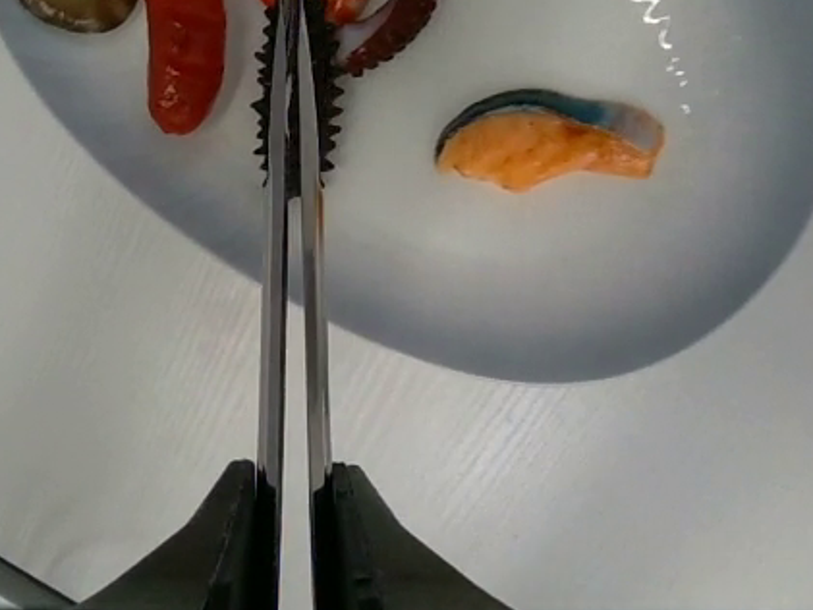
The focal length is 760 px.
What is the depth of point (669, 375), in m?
0.296
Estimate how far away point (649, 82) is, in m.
0.261
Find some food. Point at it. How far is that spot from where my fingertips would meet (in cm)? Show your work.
Where the fingertips would meet: pixel (302, 485), depth: about 14.9 cm
Food: pixel (516, 139), depth: about 26.8 cm
Ahead = object depth - fingertip depth = 26.8 - 14.9 = 11.9 cm
Right of the fingertips: about 7.5 cm
Down from the fingertips: about -10.8 cm
Total distance = sqrt(ahead^2 + right^2 + down^2) = sqrt(11.9^2 + 7.5^2 + (-10.8)^2) = 17.7 cm
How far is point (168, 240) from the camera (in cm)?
32.1
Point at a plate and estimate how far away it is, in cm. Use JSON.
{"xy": [688, 18], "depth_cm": 25.2}
